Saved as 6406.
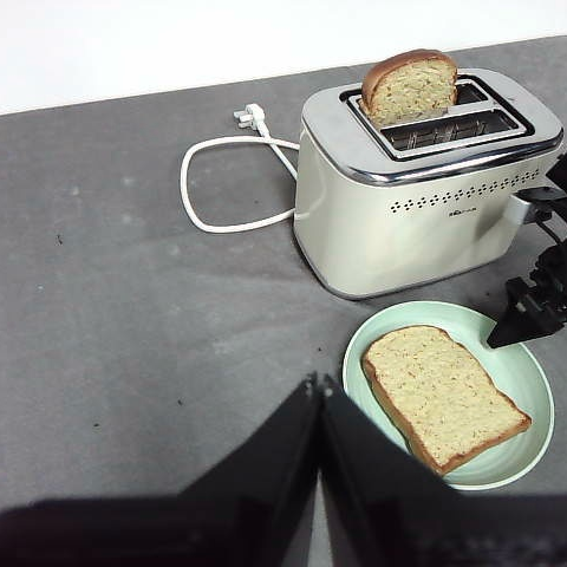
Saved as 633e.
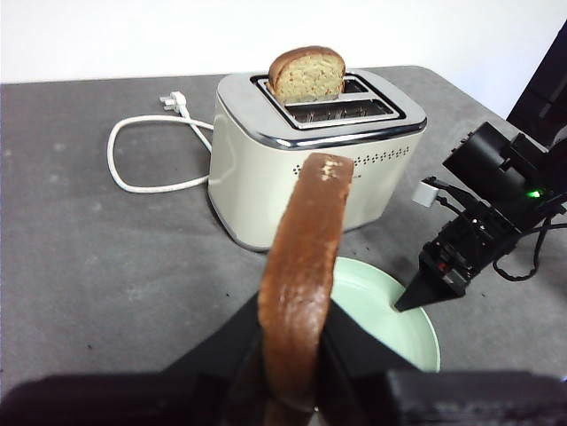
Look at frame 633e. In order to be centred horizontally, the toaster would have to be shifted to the left.
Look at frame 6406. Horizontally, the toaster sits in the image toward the right.
